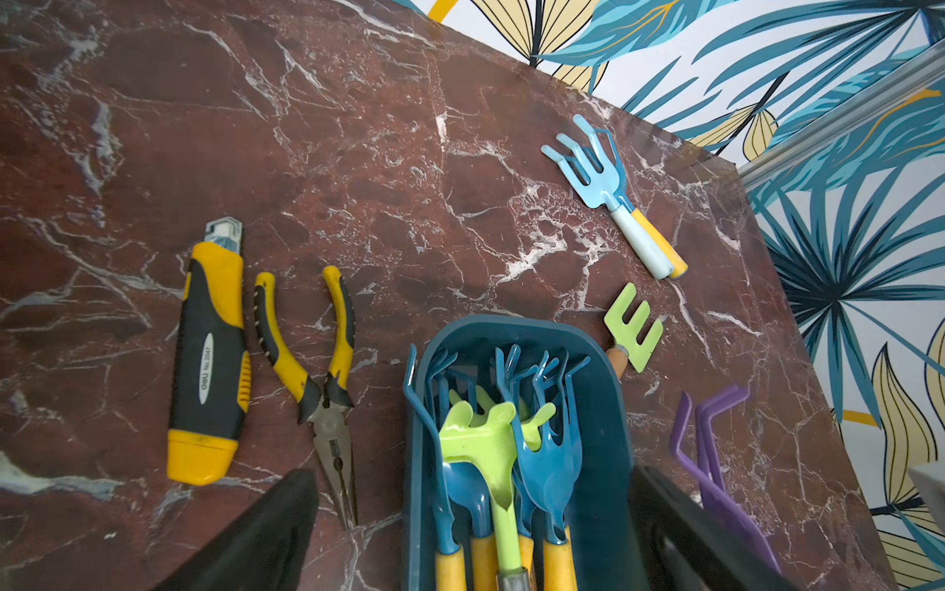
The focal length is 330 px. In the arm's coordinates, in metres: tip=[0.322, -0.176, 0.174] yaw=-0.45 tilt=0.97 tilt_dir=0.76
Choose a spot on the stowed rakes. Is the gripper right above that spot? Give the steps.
Stowed rakes: at (500, 460)
Spot straight below the gripper: (364, 464)
Error right in the image ≈ 0.072 m
Error up in the image ≈ 0.002 m
Image right, in the arm's axes = (cos(yaw), sin(yaw)) = (cos(-0.45), sin(-0.45)) = (0.900, -0.435)
Image up, in the arm's axes = (-sin(yaw), cos(yaw)) = (0.435, 0.900)
Move = error right × image right + error up × image up = 0.072 × (0.900, -0.435) + 0.002 × (0.435, 0.900) = (0.066, -0.030) m
New position = tip + move = (0.322, -0.176) + (0.066, -0.030) = (0.388, -0.206) m
Length of the move = √(0.066² + (-0.030)²) = 0.072 m
Lined up (within 0.02 m)? 0.072 ≥ 0.02, so no
